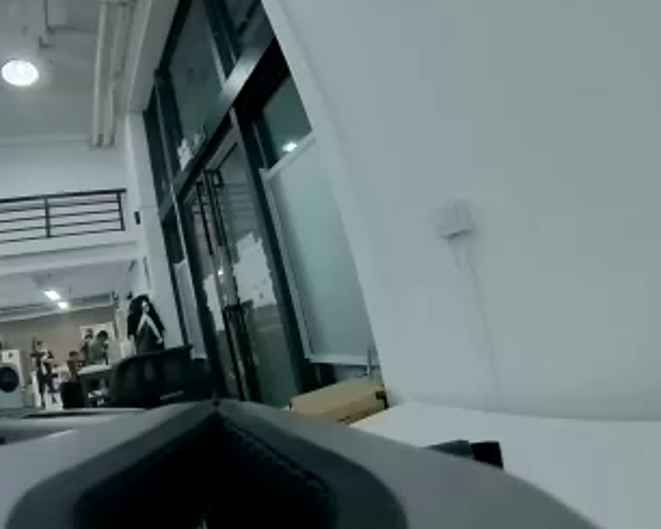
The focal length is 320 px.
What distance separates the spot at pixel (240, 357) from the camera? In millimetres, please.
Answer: 2668 mm.
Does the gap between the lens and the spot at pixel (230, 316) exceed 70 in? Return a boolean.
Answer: True
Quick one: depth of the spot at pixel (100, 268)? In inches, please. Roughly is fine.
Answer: 164 in from the camera.
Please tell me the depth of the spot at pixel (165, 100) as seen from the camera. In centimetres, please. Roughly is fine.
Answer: Around 359 cm.
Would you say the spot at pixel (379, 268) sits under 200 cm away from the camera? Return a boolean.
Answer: True
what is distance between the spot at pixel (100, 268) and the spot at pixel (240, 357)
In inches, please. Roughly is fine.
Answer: About 126 in apart.
